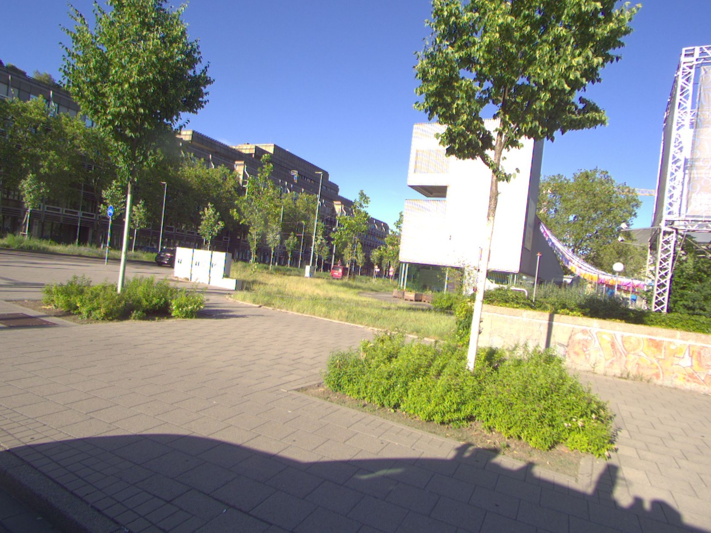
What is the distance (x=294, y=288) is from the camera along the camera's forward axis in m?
24.5

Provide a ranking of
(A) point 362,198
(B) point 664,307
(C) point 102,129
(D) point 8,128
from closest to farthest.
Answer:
(C) point 102,129 → (B) point 664,307 → (A) point 362,198 → (D) point 8,128

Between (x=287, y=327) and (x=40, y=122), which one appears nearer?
(x=287, y=327)

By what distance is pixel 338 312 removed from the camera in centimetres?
1109

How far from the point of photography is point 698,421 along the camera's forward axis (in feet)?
17.5

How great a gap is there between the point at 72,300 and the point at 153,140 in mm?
3423

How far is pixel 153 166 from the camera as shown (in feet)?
29.5

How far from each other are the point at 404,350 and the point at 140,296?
575 centimetres

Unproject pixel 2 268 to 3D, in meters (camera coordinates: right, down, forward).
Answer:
(-12.39, 0.09, 15.51)

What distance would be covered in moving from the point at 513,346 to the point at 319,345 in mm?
3874

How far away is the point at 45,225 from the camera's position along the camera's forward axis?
220ft

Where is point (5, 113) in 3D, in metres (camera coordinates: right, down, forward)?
(-37.71, -15.88, 48.02)

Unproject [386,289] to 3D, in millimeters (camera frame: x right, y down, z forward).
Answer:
(2674, 1923, 37058)

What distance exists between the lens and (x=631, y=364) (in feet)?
24.9

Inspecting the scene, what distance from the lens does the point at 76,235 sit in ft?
228

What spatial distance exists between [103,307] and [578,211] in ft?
227

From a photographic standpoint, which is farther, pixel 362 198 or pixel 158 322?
pixel 362 198

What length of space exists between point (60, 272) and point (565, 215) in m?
68.0

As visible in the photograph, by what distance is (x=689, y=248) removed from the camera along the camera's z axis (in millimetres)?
14161

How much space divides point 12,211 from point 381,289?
169 feet

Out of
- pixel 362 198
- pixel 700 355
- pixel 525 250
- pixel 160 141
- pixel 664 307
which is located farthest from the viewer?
pixel 362 198

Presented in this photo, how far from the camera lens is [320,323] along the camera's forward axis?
1018 cm

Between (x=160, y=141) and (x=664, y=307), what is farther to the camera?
(x=664, y=307)
